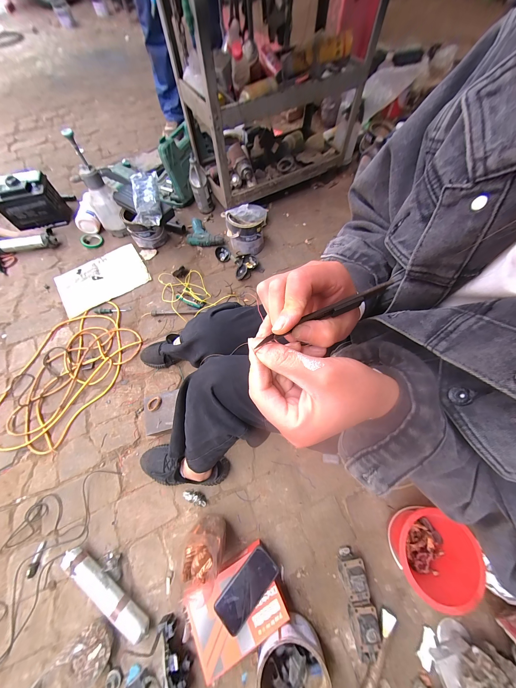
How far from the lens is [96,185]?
86.3 centimetres

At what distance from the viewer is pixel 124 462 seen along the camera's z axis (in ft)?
2.309

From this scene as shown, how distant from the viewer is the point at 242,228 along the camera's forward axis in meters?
0.921

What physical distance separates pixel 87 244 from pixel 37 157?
0.661 meters

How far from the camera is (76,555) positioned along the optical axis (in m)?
0.577

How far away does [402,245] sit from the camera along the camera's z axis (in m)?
0.229

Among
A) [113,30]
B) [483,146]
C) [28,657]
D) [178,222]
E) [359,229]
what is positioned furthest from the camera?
[113,30]

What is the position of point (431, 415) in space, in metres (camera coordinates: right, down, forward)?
(0.134, 0.056, 0.172)

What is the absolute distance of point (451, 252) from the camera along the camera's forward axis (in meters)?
0.185

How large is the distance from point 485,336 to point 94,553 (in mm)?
942

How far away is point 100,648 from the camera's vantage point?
519 millimetres

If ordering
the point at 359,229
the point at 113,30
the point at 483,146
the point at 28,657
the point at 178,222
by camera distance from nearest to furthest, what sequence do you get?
the point at 483,146 < the point at 359,229 < the point at 28,657 < the point at 178,222 < the point at 113,30

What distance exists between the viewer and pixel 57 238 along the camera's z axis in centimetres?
100.5

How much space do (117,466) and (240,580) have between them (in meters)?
0.469

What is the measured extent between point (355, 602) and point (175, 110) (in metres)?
2.125

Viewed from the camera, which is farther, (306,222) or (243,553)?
(306,222)

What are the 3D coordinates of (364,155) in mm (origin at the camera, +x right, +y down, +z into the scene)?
(553, -977, 1153)

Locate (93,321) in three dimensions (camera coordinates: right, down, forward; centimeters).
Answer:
(-64.8, -8.7, 87.8)

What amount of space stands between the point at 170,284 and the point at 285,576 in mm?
1033

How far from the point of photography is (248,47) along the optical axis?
0.734 m

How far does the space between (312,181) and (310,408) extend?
1419 mm

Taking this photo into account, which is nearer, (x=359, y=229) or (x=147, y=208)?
(x=359, y=229)

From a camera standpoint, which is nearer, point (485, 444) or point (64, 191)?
point (485, 444)
